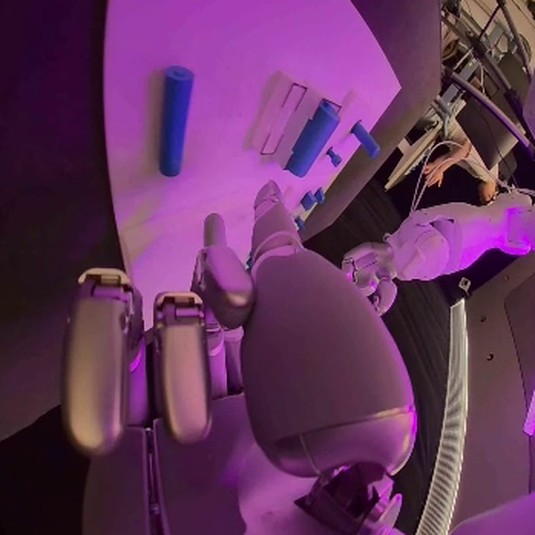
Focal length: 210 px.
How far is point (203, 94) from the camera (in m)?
0.102
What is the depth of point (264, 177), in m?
0.217
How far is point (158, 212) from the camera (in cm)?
15.1
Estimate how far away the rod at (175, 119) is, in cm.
9.7
